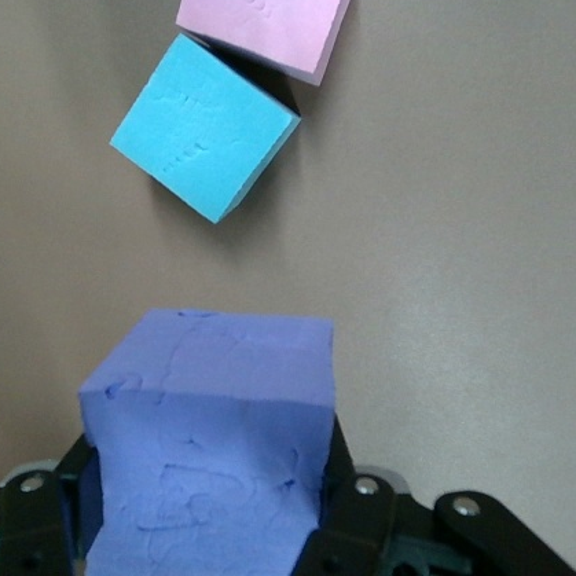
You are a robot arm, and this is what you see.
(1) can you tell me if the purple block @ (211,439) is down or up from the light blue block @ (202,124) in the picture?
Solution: down
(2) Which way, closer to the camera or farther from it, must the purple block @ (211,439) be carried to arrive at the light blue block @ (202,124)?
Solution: farther
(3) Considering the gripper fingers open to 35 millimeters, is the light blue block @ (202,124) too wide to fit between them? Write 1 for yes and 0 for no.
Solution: 1
